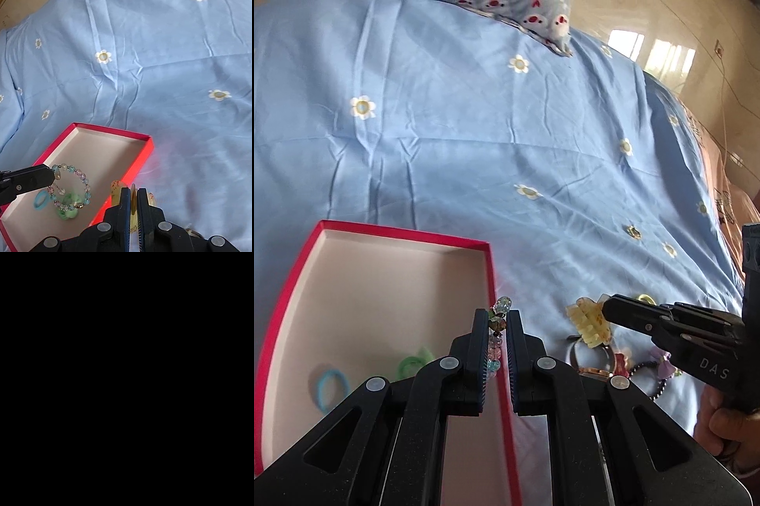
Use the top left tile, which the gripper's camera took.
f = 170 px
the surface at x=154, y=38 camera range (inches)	16.3
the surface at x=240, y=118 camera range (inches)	9.2
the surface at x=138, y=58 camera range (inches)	17.4
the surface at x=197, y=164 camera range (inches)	8.6
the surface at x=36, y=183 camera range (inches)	5.5
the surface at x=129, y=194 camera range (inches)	4.3
